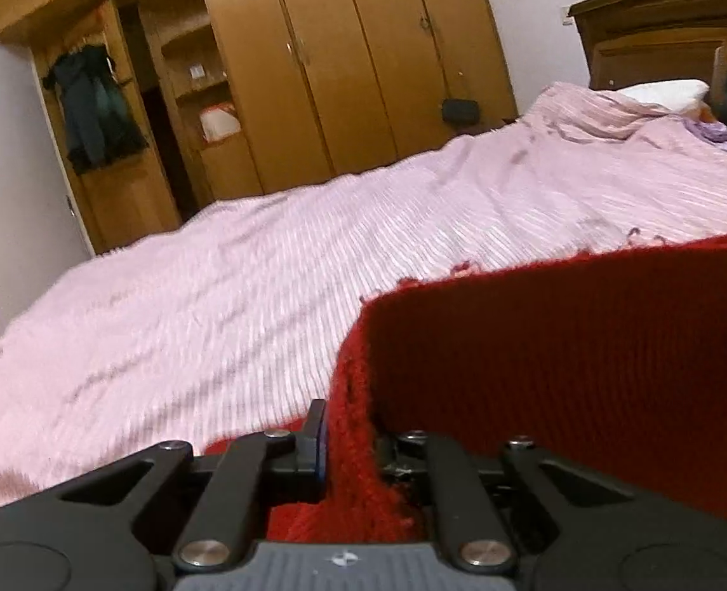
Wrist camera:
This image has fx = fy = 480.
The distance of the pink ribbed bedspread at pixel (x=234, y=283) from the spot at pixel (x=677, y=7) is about 5.2 ft.
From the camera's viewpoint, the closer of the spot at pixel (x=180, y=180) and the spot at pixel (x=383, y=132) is the spot at pixel (x=383, y=132).
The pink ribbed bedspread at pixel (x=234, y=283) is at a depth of 2.4 ft.
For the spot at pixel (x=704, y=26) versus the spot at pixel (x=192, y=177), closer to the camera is the spot at pixel (x=704, y=26).
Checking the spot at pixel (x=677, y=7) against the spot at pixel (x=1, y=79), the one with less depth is the spot at pixel (x=677, y=7).
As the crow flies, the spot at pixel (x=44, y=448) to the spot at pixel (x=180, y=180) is 9.7 ft.
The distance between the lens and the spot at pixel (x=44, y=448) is 1.2 ft.
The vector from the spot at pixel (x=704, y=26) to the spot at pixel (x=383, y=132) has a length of 6.1 ft.
